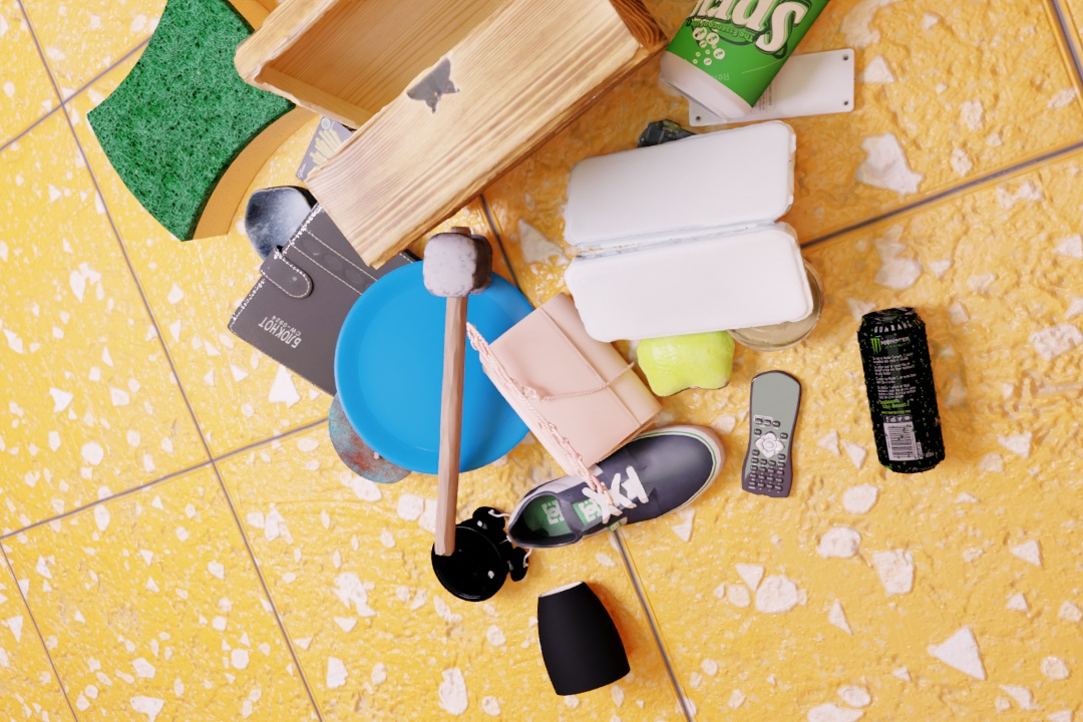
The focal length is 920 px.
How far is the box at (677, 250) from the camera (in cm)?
80.0
